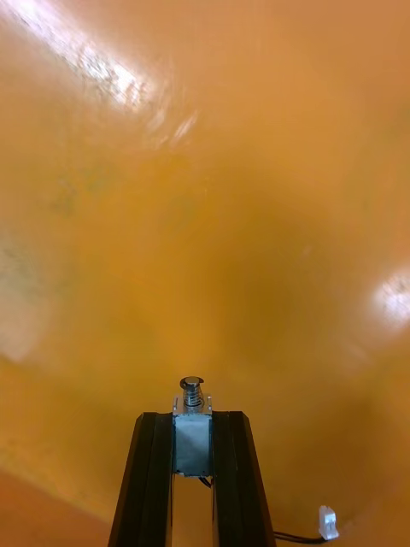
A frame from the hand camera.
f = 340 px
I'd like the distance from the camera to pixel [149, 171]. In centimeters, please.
Somewhere near 10.8 centimeters.
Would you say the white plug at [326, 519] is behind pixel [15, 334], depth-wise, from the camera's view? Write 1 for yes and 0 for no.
1
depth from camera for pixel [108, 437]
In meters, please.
Roughly 0.140 meters.
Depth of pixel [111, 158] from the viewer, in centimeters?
Depth: 10.7 centimeters.
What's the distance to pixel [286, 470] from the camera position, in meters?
0.147 meters, roughly.
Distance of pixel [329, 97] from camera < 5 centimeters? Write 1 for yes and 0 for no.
0
